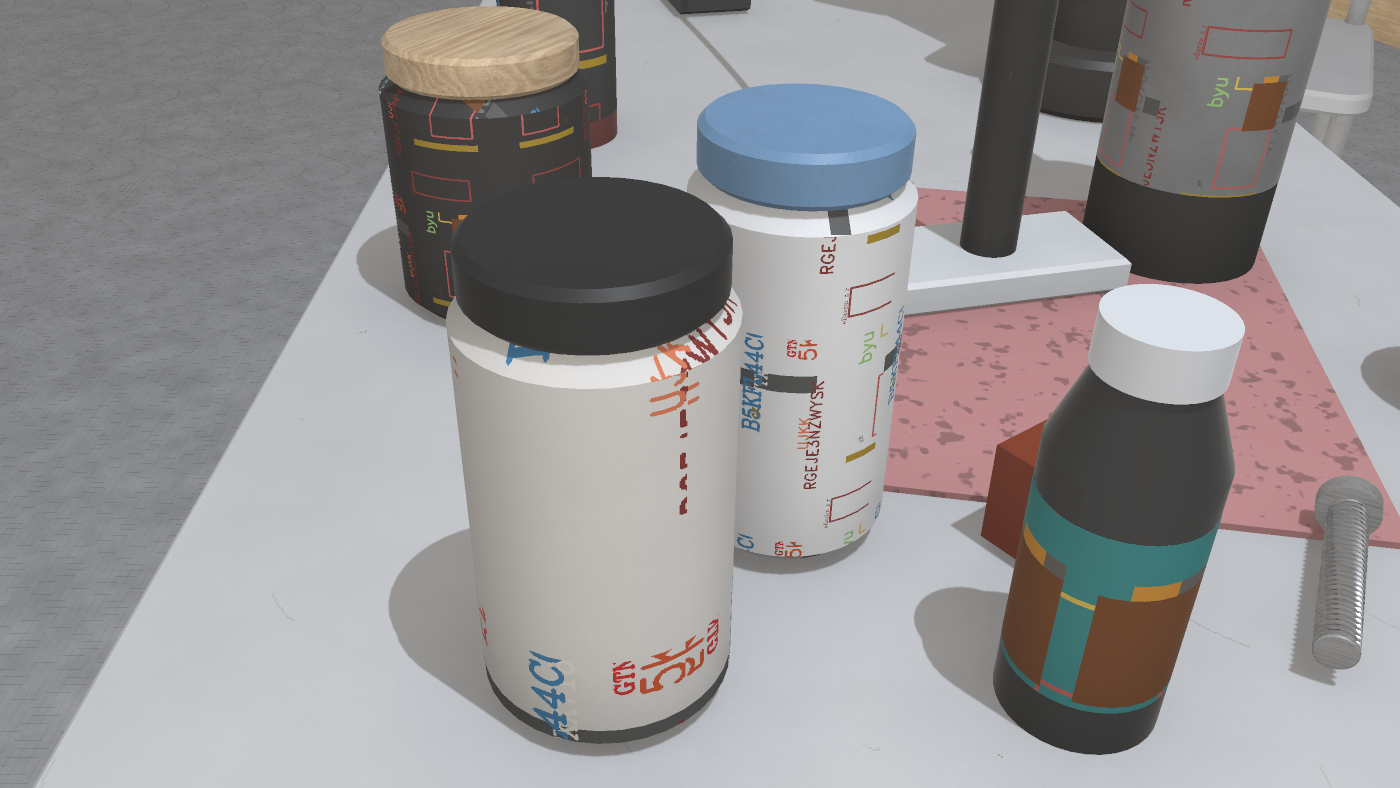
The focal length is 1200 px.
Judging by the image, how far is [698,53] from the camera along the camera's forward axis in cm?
79.3

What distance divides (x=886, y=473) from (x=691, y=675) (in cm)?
12.8

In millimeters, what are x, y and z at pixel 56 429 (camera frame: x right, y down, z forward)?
(-916, 51, 1704)

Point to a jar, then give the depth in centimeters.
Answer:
(599, 449), 24.7 centimeters

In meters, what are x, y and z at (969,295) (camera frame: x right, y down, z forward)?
(0.110, -0.040, 0.488)

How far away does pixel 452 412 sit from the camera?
1.406 ft

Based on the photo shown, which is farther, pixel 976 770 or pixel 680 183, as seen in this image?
pixel 680 183

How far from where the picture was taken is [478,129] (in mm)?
430

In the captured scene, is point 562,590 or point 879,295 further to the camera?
point 879,295

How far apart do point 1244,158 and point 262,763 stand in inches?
16.67

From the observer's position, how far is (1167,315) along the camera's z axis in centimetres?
25.8

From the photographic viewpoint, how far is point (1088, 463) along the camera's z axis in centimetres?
26.4

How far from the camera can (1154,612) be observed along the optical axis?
27.6 centimetres

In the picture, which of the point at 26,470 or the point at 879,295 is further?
the point at 26,470

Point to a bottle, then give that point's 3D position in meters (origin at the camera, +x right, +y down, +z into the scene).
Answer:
[1120, 522], at (0.093, 0.028, 0.264)

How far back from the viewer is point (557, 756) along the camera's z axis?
299 mm

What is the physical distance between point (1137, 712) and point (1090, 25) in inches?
19.73

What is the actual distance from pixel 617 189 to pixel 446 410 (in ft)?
0.590

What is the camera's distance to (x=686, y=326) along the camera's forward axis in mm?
244
